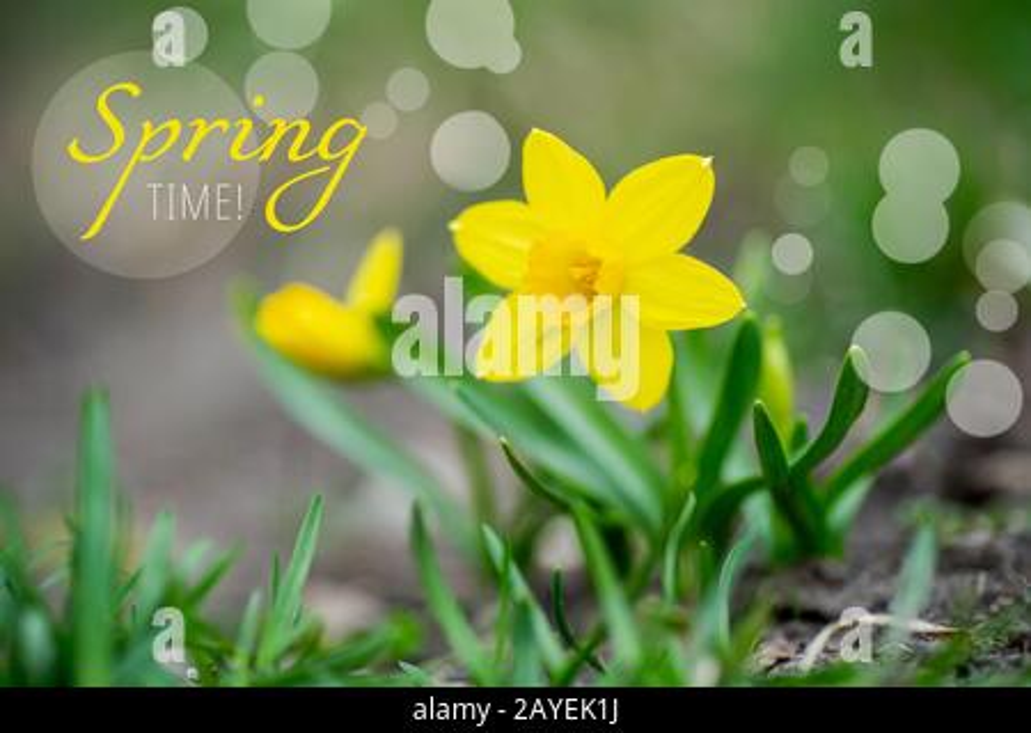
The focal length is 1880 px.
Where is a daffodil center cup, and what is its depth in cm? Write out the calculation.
Location: (571, 271)
Opposite edges: (528, 264), (622, 278)
Span in the image = √((622 − 528)² + (278 − 264)²) = 95 px
Real span ≈ 2.1 cm
Depth = focal length × real span ÷ span in the image = 1880 × 2.1 ÷ 95 = 41.6 cm
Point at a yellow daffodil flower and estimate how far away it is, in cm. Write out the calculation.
Location: (596, 264)
Opposite edges: (454, 237), (738, 292)
Span in the image = √((738 − 454)² + (292 − 237)²) = 289 px
Real span ≈ 6.2 cm
Depth = focal length × real span ÷ span in the image = 1880 × 6.2 ÷ 289 = 40.3 cm
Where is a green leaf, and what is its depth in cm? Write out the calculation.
Location: (92, 548)
Opposite edges: (92, 686), (95, 390)
Span in the image = √((95 − 92)² + (686 − 390)²) = 296 px
Real span ≈ 5.5 cm
Depth = focal length × real span ÷ span in the image = 1880 × 5.5 ÷ 296 = 34.9 cm
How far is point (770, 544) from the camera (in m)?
0.466
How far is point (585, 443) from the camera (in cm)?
47.1
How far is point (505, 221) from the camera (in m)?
0.413
